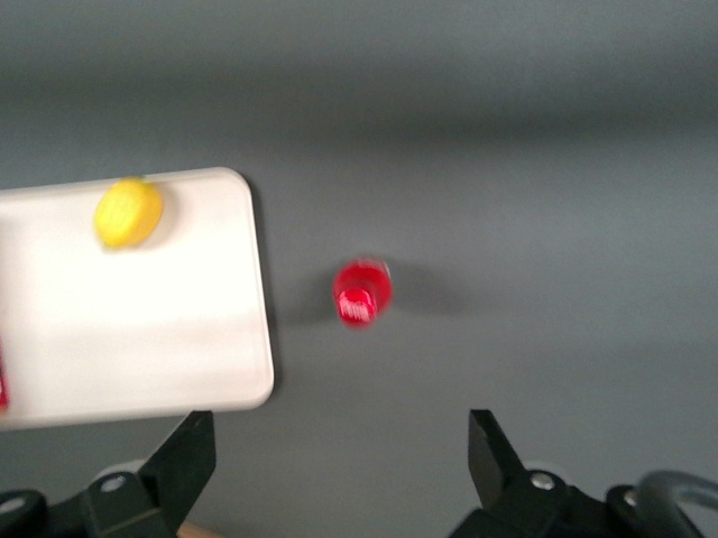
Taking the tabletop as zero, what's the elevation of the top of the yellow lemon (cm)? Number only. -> 4.9
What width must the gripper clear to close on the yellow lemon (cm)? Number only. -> 7.4
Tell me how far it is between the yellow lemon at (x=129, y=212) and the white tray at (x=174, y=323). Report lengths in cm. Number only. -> 12.9
